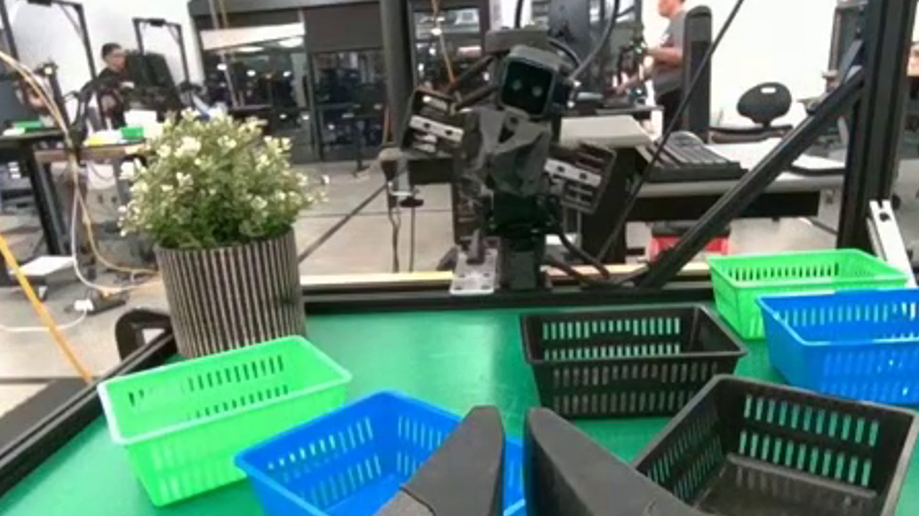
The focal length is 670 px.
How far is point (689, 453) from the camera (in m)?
0.383
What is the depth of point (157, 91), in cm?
442.0
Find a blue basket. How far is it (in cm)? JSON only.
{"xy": [899, 346], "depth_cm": 45.4}
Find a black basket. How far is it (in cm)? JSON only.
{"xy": [623, 362], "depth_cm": 45.8}
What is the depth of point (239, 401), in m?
0.521
